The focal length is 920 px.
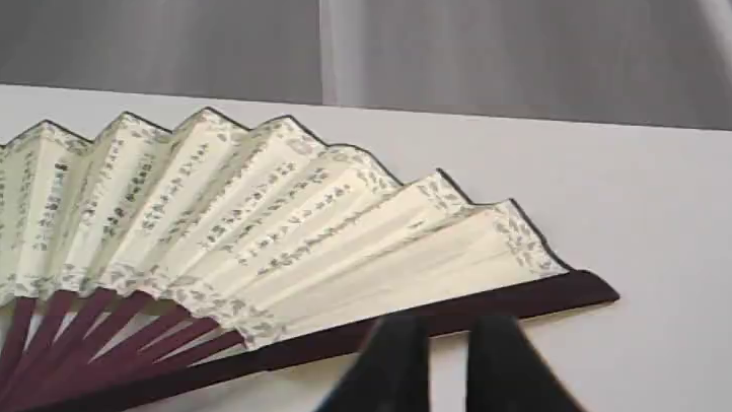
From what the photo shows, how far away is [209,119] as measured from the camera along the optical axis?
24.76 inches

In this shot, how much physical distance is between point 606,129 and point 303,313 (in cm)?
32.7

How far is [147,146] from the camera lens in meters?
0.603

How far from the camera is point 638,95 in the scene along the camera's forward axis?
4.794 ft

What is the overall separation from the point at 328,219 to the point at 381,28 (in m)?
0.932

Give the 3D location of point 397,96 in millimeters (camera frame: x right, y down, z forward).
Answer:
(51, -175, 1474)

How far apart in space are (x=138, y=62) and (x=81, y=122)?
851mm

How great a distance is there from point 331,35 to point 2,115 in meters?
0.811

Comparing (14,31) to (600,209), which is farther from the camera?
(14,31)

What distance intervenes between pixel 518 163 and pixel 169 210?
9.26 inches

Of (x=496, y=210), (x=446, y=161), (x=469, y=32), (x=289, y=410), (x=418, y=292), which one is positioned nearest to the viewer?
(x=289, y=410)

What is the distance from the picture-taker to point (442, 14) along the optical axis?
4.628 ft

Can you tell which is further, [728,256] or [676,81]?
[676,81]

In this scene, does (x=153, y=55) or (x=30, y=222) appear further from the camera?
(x=153, y=55)

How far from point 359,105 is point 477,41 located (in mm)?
215

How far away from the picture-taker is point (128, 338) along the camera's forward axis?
1.427ft

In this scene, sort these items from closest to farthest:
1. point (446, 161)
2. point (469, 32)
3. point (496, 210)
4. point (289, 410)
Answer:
1. point (289, 410)
2. point (496, 210)
3. point (446, 161)
4. point (469, 32)

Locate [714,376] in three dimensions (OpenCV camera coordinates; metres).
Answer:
(0.168, 0.082, 0.438)

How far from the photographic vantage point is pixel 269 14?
1420mm

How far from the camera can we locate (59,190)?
0.562 meters

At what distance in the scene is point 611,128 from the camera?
680mm

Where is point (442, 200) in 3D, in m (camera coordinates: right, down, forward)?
(0.047, -0.003, 0.563)

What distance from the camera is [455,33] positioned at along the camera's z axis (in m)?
1.424
